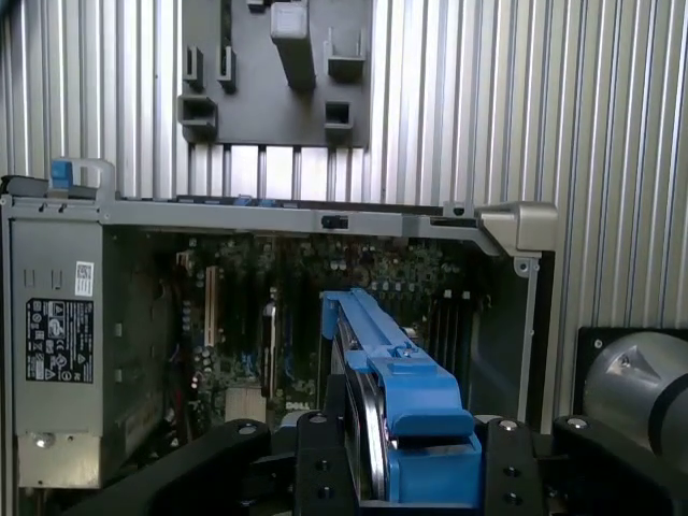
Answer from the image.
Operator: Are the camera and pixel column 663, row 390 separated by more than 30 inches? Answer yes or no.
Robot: no
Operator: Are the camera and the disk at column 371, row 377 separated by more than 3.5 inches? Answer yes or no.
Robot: yes
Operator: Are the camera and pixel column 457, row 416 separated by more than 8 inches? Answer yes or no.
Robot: no
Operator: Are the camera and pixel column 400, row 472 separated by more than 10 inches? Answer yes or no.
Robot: no
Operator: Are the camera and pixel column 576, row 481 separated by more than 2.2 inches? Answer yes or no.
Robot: yes
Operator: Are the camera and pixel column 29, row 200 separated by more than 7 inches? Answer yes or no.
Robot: yes
